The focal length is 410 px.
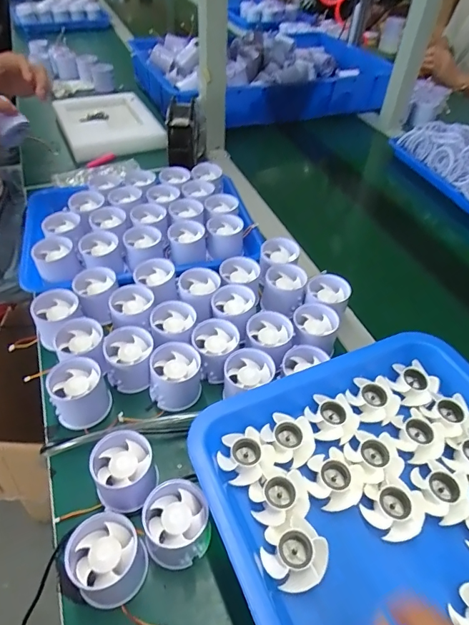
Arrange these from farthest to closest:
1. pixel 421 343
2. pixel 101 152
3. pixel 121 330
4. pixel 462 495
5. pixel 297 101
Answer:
pixel 297 101 → pixel 101 152 → pixel 121 330 → pixel 421 343 → pixel 462 495

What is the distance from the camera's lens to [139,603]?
1.061 ft

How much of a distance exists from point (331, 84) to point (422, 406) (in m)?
0.851

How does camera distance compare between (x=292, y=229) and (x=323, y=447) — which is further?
(x=292, y=229)

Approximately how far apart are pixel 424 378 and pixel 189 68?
2.955 feet

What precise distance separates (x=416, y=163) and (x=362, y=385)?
65.2 centimetres

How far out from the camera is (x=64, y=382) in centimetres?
42.0

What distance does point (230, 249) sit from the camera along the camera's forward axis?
59.0 centimetres

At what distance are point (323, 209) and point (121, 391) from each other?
1.424m

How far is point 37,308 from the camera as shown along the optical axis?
0.485 metres

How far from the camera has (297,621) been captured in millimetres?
268

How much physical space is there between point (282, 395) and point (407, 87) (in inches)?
34.63

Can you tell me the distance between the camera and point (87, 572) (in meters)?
0.306

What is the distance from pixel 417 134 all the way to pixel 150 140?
550mm

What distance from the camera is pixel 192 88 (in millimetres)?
875

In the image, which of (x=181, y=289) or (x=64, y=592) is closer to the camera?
(x=64, y=592)

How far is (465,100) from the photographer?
1.314 metres

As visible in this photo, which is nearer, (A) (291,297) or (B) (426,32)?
(A) (291,297)

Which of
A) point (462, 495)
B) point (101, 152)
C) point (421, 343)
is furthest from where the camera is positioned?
point (101, 152)

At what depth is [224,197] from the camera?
0.644m

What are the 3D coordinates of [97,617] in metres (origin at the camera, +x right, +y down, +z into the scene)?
(-0.105, 0.235, 0.318)

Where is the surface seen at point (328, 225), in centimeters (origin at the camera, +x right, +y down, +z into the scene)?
(40.1, -37.0, 176.2)

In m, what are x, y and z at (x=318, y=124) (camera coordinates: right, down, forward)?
(0.219, -0.491, 1.077)
